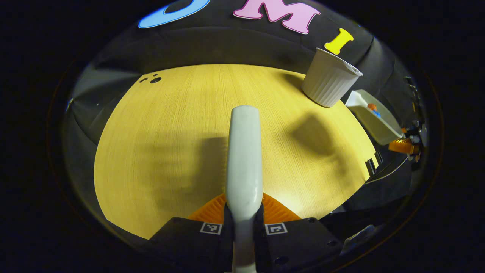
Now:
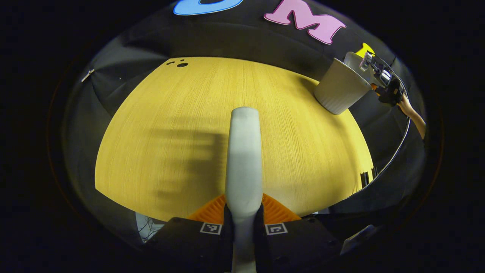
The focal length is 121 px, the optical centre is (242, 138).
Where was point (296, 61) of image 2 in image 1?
[275, 57]
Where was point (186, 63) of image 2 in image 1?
[160, 78]
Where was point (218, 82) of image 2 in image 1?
[195, 93]
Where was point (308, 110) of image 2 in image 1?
[298, 107]
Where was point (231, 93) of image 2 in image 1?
[211, 102]
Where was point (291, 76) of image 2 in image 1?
[274, 73]
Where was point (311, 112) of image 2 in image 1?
[302, 109]
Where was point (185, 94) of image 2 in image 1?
[162, 112]
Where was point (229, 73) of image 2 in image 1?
[206, 81]
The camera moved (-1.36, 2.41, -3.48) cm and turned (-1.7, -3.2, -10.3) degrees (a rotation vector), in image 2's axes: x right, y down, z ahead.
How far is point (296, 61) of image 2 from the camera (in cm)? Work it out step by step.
In image 1: (275, 57)
Lens distortion: too large to triangulate
Depth ≈ 47.5 cm
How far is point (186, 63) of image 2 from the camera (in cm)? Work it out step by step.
In image 1: (160, 78)
Lens distortion: too large to triangulate
Depth ≈ 42.6 cm
